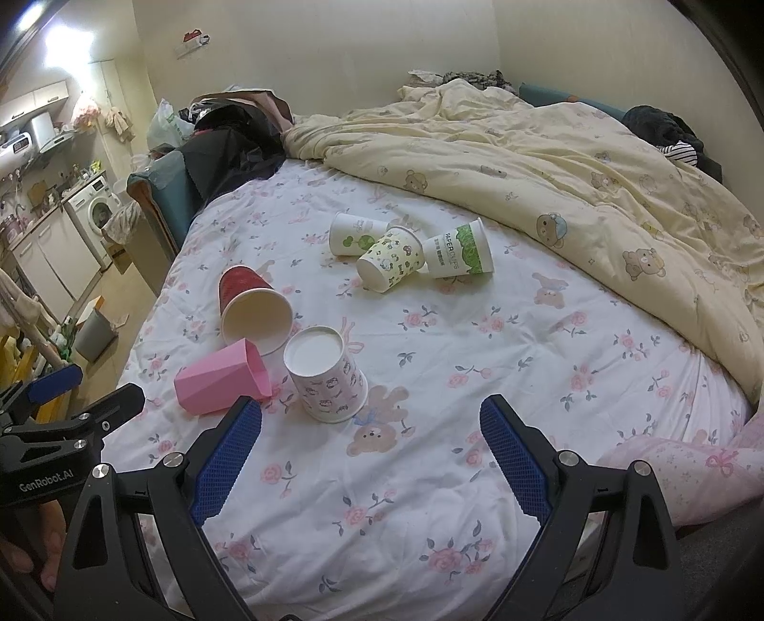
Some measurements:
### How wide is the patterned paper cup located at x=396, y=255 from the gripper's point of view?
5.6 centimeters

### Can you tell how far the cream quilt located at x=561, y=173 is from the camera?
45.2 centimeters

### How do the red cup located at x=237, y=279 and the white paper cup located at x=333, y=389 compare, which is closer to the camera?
the white paper cup

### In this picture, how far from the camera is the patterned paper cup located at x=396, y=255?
35.4 centimeters

